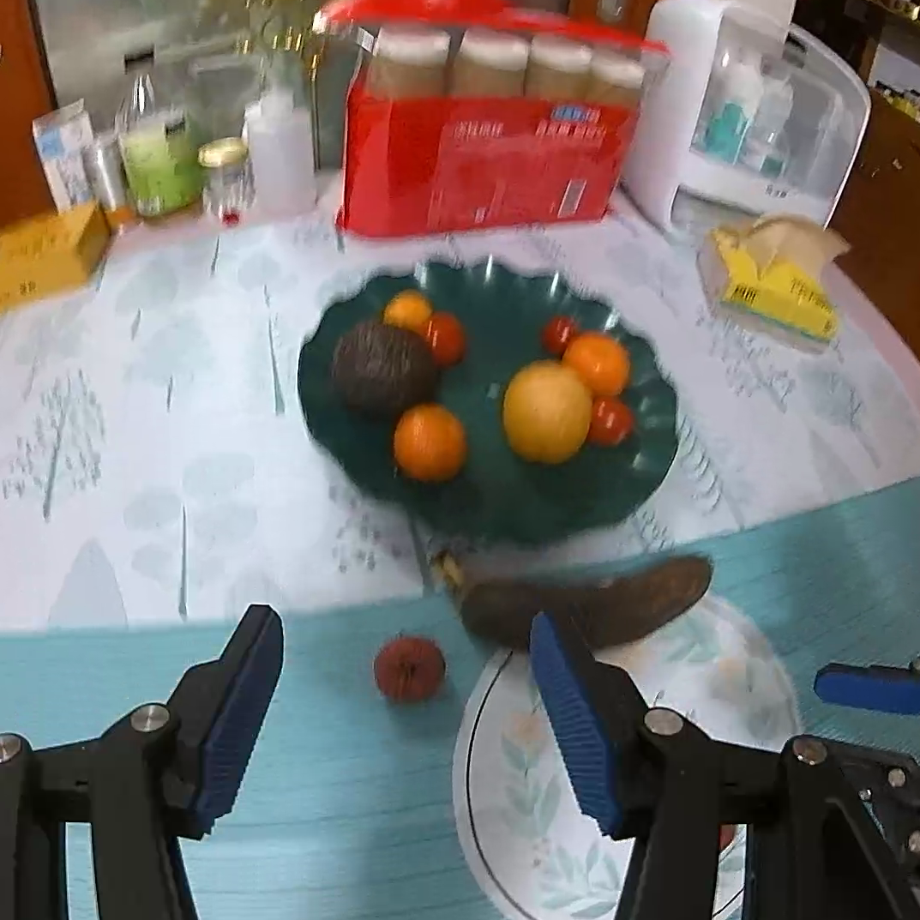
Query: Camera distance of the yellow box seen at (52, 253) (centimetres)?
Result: About 37.3 centimetres.
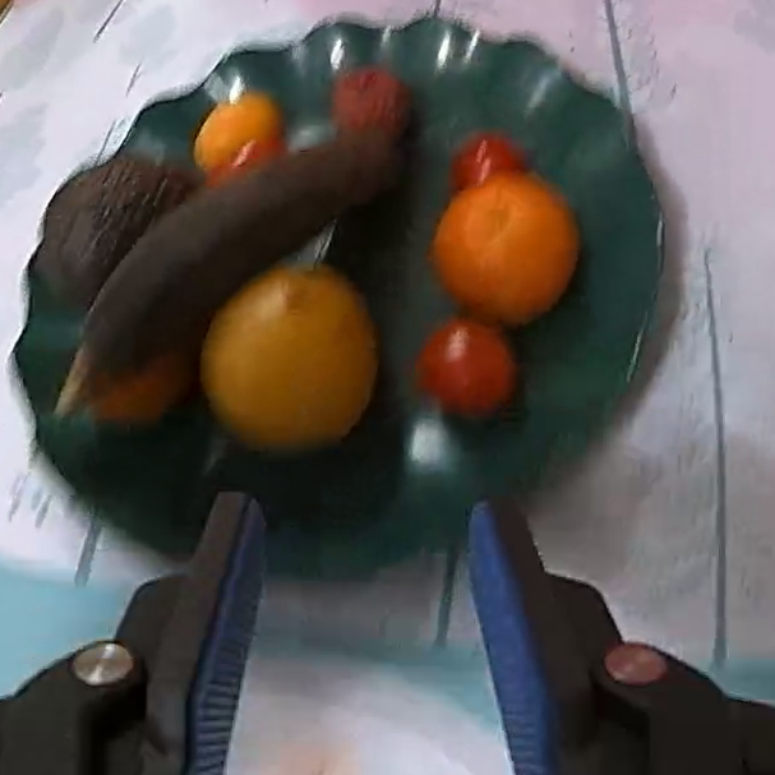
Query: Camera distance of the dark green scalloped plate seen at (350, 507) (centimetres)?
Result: About 23.0 centimetres.
